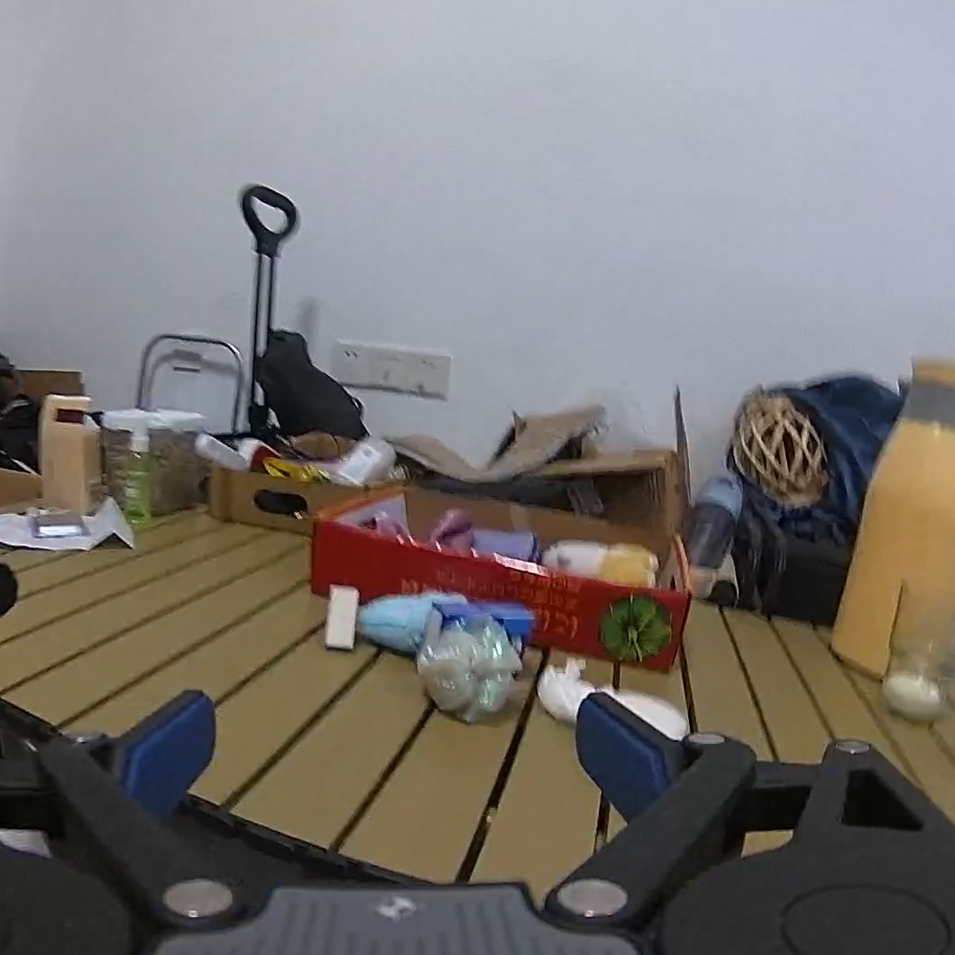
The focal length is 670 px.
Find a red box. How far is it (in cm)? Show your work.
Position in the image: (584, 615)
Opposite edges: (313, 533), (689, 605)
Apparent size = √((689 − 313)² + (605 − 533)²) = 383 px
Real size ≈ 31.8 cm
Depth = focal length × real size ÷ apparent size = 670 × 31.8 ÷ 383 = 55.6 cm
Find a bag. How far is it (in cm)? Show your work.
Position in the image: (304, 399)
Opposite edges: (276, 419), (329, 375)
Apparent size = √((329 − 276)² + (419 − 375)²) = 69 px
Real size ≈ 12.5 cm
Depth = focal length × real size ÷ apparent size = 670 × 12.5 ÷ 69 = 121.4 cm
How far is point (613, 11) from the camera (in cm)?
101.6
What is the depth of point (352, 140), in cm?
125.3
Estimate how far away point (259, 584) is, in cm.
61.4
